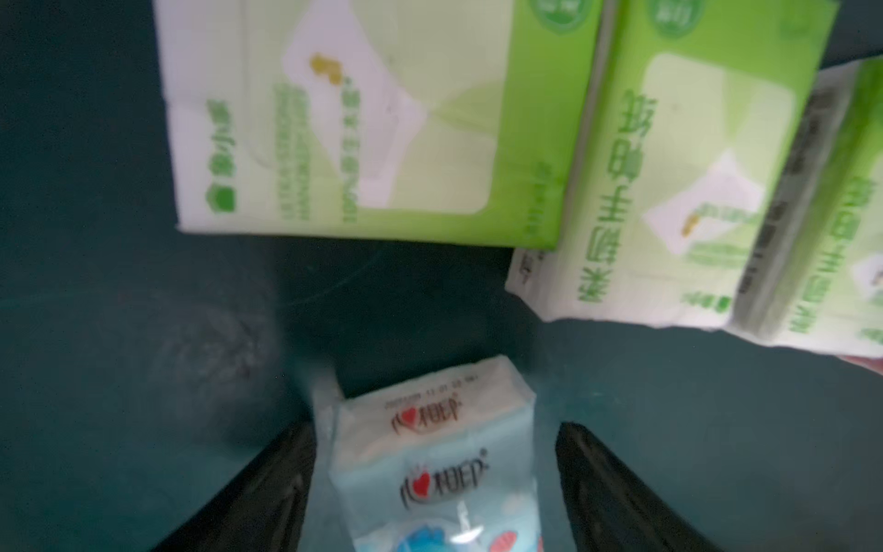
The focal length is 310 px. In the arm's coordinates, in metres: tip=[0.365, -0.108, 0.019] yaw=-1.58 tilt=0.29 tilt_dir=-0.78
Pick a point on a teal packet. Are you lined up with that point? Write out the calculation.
Teal packet: pixel (430, 478)
Going straight down, the gripper lands at: (437, 443)
Gap right in the picture ≈ -0.006 m
Gap up in the picture ≈ 0.009 m, ignoring height (the point only appears below the landing spot because of the viewpoint)
Picture right, in the arm's axes = (cos(yaw), sin(yaw)) = (cos(-1.58), sin(-1.58)) = (-0.009, -1.000)
Picture up, in the arm's axes = (-sin(yaw), cos(yaw)) = (1.000, -0.009)
Move = gap right × picture right + gap up × picture up = -0.006 × (-0.009, -1.000) + 0.009 × (1.000, -0.009) = (0.009, 0.006) m
New position = tip + move = (0.365, -0.108) + (0.009, 0.006) = (0.374, -0.102) m
Distance to move = √(0.009² + 0.006²) = 0.011 m
Lined up (within 0.02 m)? 0.011 < 0.02, so yes
